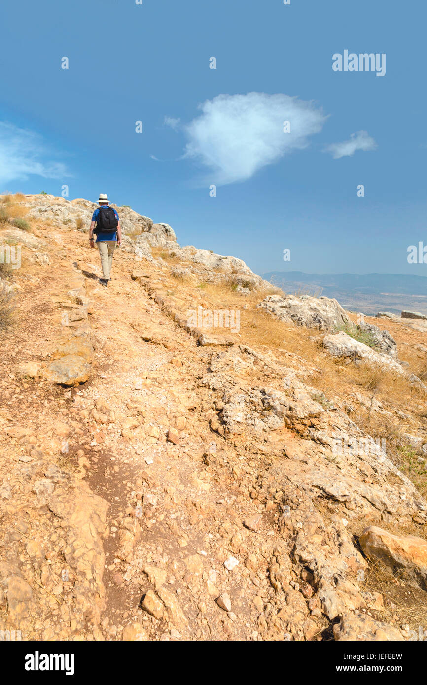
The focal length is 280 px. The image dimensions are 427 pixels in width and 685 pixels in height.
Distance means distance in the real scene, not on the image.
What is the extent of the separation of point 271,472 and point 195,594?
1.57m

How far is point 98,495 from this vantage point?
10.7 feet

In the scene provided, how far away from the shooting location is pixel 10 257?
782 centimetres

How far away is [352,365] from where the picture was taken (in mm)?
7629

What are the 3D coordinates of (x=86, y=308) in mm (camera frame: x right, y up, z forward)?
(-3070, 814, 6750)

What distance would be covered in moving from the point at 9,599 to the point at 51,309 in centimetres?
563

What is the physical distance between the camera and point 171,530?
3.14 meters

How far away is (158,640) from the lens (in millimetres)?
2283

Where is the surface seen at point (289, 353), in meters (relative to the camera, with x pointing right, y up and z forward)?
(1.97, -0.27, 7.26)

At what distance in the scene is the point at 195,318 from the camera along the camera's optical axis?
816 centimetres

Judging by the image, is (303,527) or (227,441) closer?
(303,527)

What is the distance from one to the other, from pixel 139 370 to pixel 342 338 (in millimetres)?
6025

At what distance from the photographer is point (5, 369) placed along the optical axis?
4.45 m

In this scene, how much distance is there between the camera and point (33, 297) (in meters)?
6.86

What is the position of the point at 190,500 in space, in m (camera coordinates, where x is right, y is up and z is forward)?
(-0.29, -1.97, 3.49)

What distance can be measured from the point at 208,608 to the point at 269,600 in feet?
1.89

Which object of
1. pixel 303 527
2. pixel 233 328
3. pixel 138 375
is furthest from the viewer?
pixel 233 328

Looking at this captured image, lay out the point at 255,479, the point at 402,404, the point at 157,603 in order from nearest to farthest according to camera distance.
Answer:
the point at 157,603
the point at 255,479
the point at 402,404

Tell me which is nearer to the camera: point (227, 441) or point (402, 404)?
point (227, 441)

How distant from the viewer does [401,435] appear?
16.6 feet

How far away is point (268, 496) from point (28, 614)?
250 cm

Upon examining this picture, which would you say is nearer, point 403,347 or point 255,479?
point 255,479

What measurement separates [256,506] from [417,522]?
1910 mm
